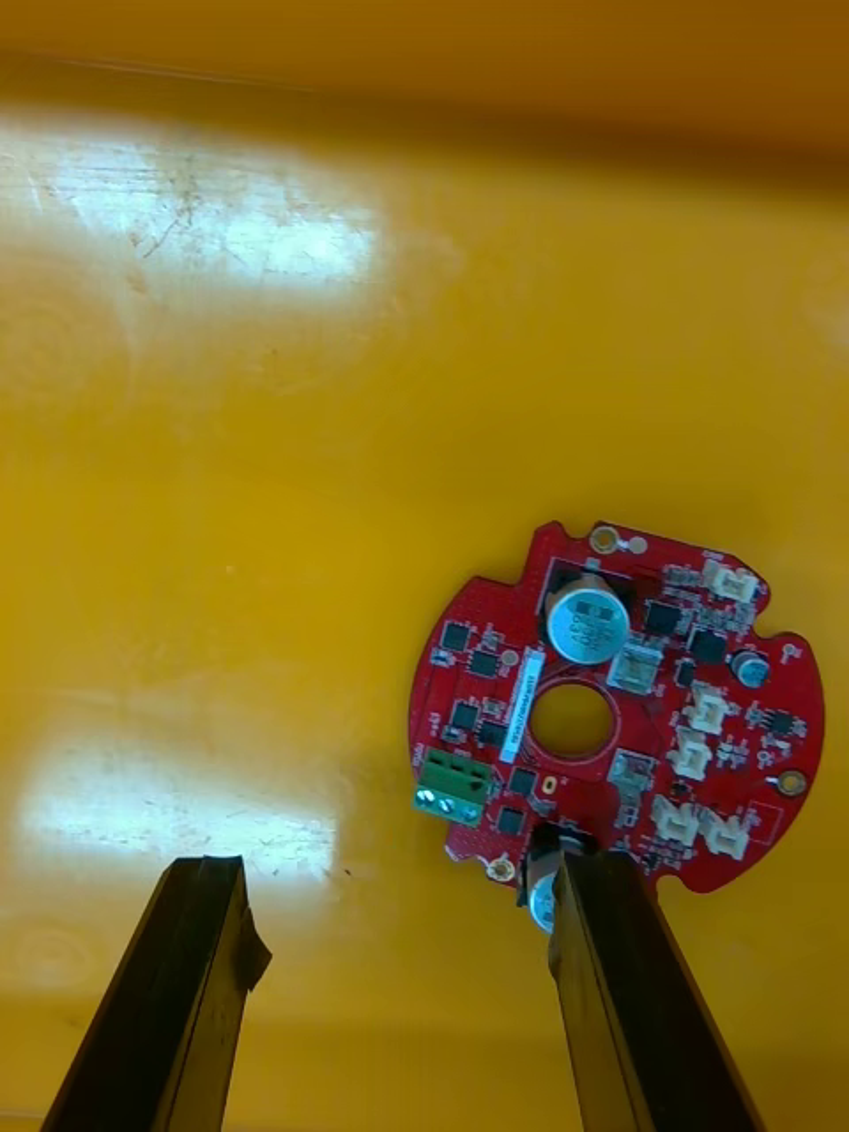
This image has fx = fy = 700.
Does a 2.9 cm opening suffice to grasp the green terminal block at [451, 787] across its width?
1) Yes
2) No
1
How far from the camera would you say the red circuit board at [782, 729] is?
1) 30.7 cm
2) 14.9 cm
2
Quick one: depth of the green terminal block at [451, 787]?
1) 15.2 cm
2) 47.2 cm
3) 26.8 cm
1
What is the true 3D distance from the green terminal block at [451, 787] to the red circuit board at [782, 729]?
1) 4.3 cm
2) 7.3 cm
2
